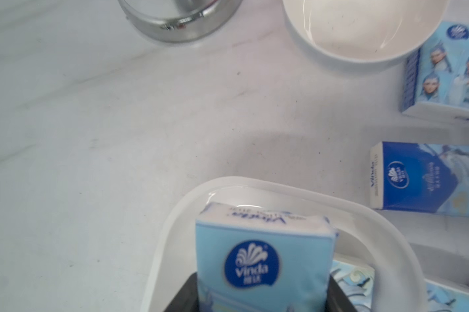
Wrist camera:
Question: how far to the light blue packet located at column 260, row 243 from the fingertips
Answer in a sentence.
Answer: The light blue packet located at column 260, row 243 is located 1.4 inches from the end effector's fingertips.

